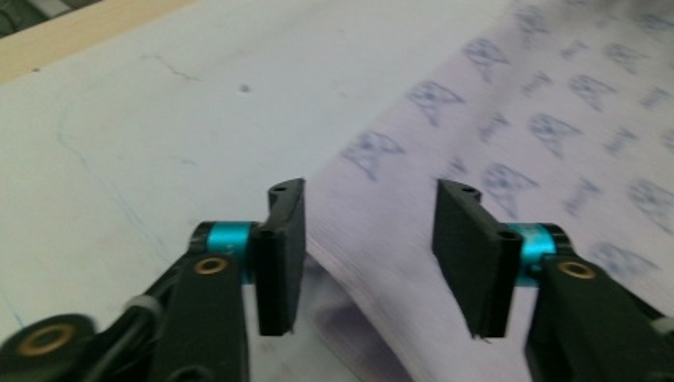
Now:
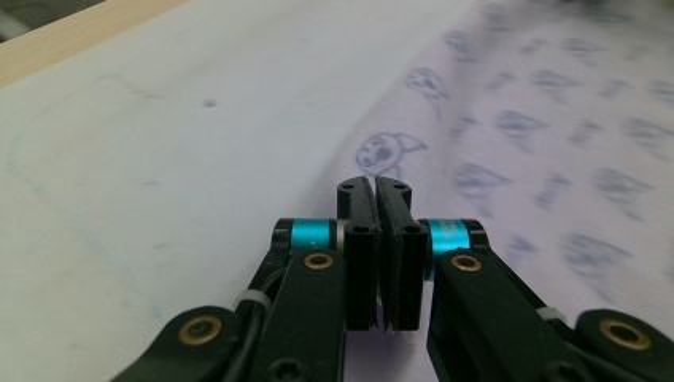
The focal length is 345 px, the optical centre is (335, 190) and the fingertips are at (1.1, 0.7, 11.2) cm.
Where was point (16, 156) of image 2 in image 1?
[64, 128]
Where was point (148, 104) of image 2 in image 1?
[187, 86]
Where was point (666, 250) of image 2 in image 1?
out of view
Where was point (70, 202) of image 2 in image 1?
[112, 175]
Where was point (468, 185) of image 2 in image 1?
[496, 185]
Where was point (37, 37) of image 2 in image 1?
[83, 16]
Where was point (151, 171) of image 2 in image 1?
[187, 150]
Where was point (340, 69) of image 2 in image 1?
[374, 62]
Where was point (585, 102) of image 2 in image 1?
[622, 110]
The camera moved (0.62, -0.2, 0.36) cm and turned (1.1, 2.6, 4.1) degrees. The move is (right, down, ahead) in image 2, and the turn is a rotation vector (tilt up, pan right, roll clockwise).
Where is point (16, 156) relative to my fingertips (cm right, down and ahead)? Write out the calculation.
In image 1: (64, 128)
Lens distortion: small
Corrected for the turn = (64, 128) rotated by (-1.1, -2.6, -4.1) degrees = (35, 153)
Parallax in x = 35 - 16 = 19 px
Pixels from centre = 35 - 335 = -300 px
Depth = (focal length * move right - pixels from centre * move ahead) / parallax = (345 * 0.62 - (-300) * 0.36) / 19 = (213.9 - (-108)) / 19 = 321.9 / 19 = 16.9 cm
Right of the camera: about -15.8 cm
Down from the camera: about -1.6 cm
From the fingertips = (right, down, depth) - fingertips = (-15.8, -1.6, 16.9) - (1.1, 0.7, 11.2) = (-16.9, -2.3, 5.7) cm
Between the fingers? no
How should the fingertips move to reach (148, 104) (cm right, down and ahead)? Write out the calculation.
In image 1: (187, 86)
Lens distortion: small
Corrected for the turn = (187, 86) rotated by (-1.1, -2.6, -4.1) degrees = (162, 103)
Parallax in x = 162 - 148 = 14 px
Pixels from centre = 162 - 335 = -173 px
Depth = (focal length * move right - pixels from centre * move ahead) / parallax = (345 * 0.62 - (-173) * 0.36) / 14 = (213.9 - (-62.28)) / 14 = 276.18 / 14 = 19.7 cm
Right of the camera = (x - centre x) * depth / focal length = (148 - 335) * 19.7 / 345 = -10.7 cm
Down from the camera = (y - centre y) * depth / focal length = (104 - 190) * 19.7 / 345 = -4.9 cm
From the fingertips = (right, down, depth) - fingertips = (-10.7, -4.9, 19.7) - (1.1, 0.7, 11.2) = (-11.8, -5.6, 8.5) cm
Between the fingers? no
